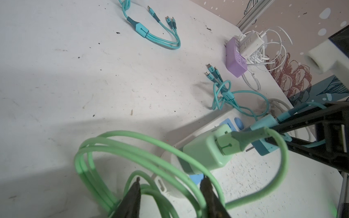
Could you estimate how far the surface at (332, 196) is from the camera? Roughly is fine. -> Approximately 38 centimetres.
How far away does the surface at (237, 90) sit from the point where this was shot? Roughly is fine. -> Approximately 37 centimetres.
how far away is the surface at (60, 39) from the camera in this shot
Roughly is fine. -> Approximately 16 centimetres.
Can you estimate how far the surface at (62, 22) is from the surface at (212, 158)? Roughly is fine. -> Approximately 24 centimetres.
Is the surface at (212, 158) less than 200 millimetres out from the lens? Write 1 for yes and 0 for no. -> 1
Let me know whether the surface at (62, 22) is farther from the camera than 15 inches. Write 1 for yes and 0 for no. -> 0
